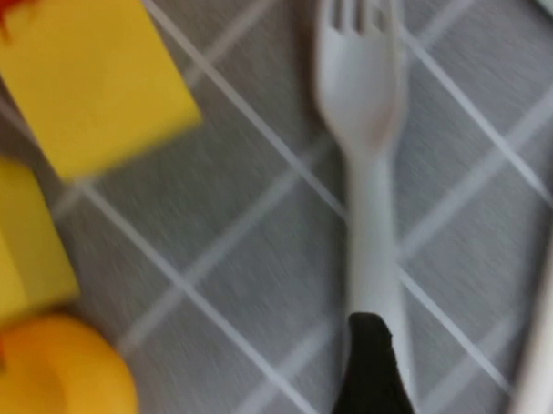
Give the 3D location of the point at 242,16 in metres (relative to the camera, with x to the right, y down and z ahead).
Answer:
(-0.010, -0.055, 0.162)

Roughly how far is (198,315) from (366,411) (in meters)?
0.097

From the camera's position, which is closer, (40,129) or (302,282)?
(40,129)

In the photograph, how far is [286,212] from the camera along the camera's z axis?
166 mm

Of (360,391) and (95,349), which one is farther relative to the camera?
(95,349)

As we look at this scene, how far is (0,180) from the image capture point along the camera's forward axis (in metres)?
0.136

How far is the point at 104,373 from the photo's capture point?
14.7 cm

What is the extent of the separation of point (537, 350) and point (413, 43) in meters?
0.103

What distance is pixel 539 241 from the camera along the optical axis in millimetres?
173

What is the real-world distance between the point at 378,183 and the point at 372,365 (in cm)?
8.7

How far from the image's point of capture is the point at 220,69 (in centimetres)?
16.2

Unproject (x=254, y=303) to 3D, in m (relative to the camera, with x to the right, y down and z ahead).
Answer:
(-0.007, 0.029, 0.166)

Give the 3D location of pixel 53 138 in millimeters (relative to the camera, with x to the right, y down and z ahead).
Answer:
(-51, -16, 128)

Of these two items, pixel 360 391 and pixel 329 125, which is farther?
pixel 329 125

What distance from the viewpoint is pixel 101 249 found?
6.37 inches

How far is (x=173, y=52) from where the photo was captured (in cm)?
16.1

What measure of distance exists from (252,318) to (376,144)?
65 mm

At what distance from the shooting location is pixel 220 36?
0.529 feet

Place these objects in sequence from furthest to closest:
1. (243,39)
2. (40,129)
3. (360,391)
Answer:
1. (243,39)
2. (40,129)
3. (360,391)

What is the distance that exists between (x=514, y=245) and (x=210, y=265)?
94 mm

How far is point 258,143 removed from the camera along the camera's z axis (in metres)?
0.164

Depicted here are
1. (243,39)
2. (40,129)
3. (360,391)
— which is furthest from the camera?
(243,39)

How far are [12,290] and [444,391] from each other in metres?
0.128
